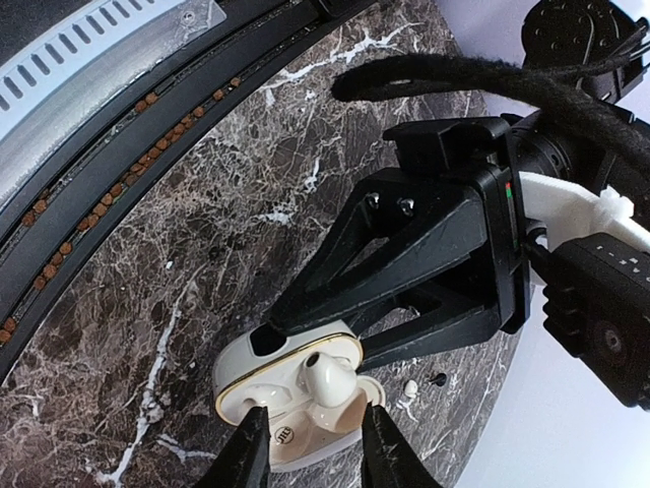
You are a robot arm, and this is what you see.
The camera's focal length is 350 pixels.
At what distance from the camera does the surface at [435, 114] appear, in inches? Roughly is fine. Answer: 16 inches
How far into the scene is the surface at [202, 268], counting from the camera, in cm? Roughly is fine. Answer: 22 centimeters
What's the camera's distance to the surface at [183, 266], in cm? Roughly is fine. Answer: 22 centimeters
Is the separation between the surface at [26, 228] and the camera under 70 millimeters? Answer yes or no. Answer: no
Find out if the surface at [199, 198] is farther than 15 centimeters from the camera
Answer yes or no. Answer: yes
